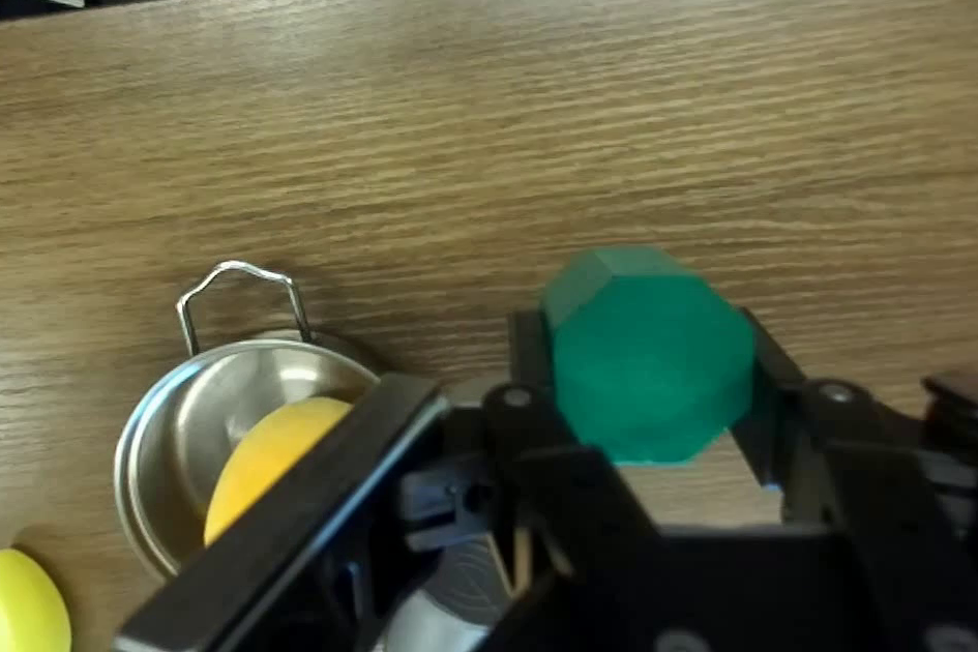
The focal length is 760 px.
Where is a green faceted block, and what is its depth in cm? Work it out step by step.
Pixel: (660, 372)
Opposite edges: (551, 359), (753, 352)
Span in the image = √((753 - 551)² + (359 - 352)²) = 202 px
Real span ≈ 3.9 cm
Depth = focal length · real span / span in the image = 760 · 3.9 / 202 = 14.7 cm
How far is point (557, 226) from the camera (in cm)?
25.4
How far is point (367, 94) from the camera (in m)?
0.243
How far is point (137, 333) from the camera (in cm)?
26.3
